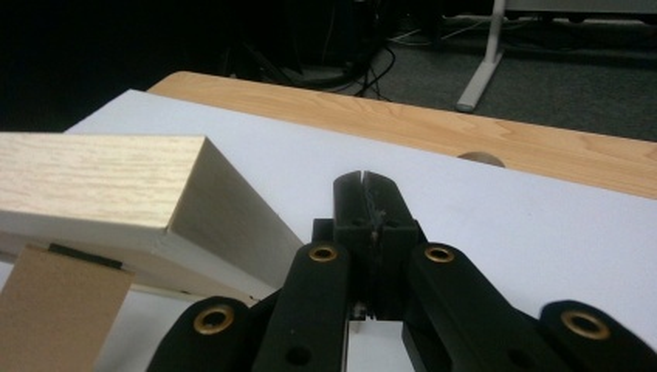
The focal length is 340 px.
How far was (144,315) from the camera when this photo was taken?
263 mm

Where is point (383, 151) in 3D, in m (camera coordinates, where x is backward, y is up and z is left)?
(-0.347, 0.035, -0.057)

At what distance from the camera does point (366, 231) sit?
0.266 ft

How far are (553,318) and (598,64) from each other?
1822 millimetres

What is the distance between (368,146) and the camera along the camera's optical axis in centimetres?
35.6

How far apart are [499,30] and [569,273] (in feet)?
4.85

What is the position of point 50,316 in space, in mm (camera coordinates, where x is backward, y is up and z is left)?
(-150, -59, 125)

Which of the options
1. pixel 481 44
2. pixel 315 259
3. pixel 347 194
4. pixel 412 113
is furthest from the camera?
pixel 481 44

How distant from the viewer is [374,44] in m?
1.69

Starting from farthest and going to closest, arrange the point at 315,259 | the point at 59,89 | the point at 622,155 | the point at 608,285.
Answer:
1. the point at 59,89
2. the point at 622,155
3. the point at 608,285
4. the point at 315,259

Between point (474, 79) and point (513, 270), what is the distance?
4.580 ft

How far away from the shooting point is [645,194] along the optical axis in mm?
279

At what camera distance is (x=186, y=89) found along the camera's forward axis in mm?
558

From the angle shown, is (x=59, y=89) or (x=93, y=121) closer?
(x=93, y=121)

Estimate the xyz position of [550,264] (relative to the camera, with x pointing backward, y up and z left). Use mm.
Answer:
(-234, -55, -156)

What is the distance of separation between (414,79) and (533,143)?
131.8 cm

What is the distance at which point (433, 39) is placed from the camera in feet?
5.55

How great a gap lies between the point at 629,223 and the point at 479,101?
1.26 meters

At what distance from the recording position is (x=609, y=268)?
22.4 centimetres

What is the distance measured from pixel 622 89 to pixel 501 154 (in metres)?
1.37

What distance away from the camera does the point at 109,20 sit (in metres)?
0.91

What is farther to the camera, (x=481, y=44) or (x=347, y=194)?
(x=481, y=44)

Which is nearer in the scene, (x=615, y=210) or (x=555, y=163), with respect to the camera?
(x=615, y=210)
